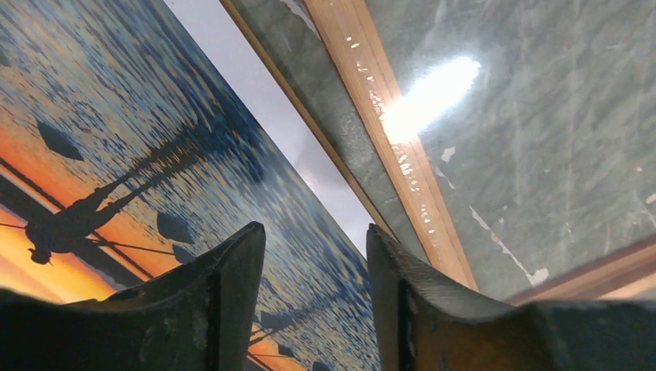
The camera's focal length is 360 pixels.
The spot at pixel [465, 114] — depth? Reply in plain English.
Along the camera's viewing axis, the spot at pixel [465, 114] is 16.6 centimetres out.
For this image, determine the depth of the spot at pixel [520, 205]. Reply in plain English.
Measured from the camera, the spot at pixel [520, 205] is 20.0 centimetres away.
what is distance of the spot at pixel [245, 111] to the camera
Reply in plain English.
The z-distance from the camera to the spot at pixel [245, 111] is 14.7 centimetres.
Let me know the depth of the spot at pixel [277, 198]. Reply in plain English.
The picture puts the spot at pixel [277, 198] at a depth of 17.2 centimetres.
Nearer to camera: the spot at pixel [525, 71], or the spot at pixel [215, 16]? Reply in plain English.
From the camera's viewpoint, the closer of the spot at pixel [525, 71] and the spot at pixel [215, 16] is the spot at pixel [215, 16].
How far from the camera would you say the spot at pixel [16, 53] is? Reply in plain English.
The spot at pixel [16, 53] is at a depth of 12.7 centimetres.
